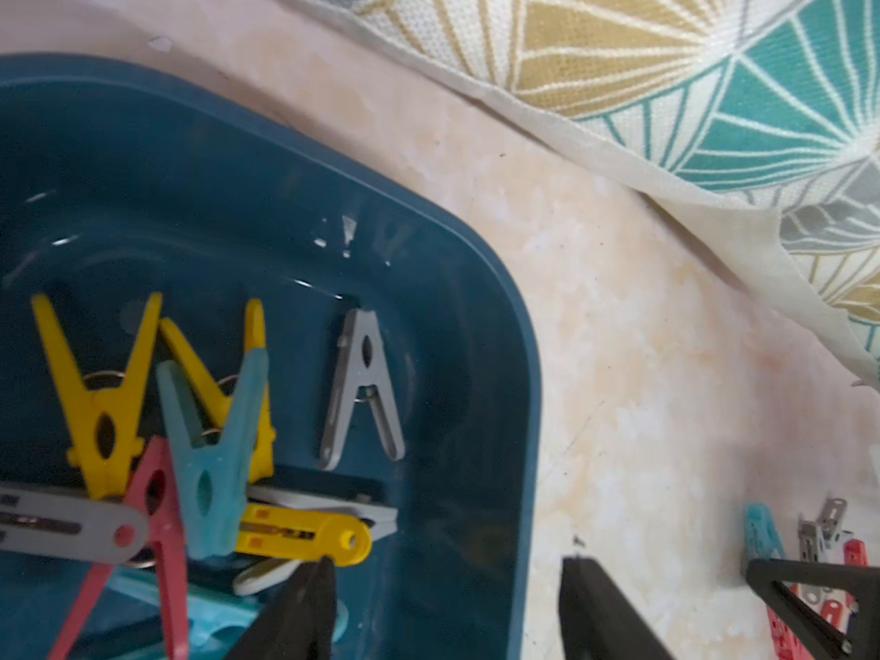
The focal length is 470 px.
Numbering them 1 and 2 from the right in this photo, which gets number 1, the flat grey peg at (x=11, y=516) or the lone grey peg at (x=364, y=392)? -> The lone grey peg
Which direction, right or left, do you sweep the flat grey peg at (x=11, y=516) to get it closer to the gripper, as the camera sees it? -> Right
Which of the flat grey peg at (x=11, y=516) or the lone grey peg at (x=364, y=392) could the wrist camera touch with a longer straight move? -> The lone grey peg
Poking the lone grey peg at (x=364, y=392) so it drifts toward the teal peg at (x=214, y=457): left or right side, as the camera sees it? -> Right
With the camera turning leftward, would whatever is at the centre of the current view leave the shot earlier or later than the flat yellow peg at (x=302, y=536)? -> Earlier
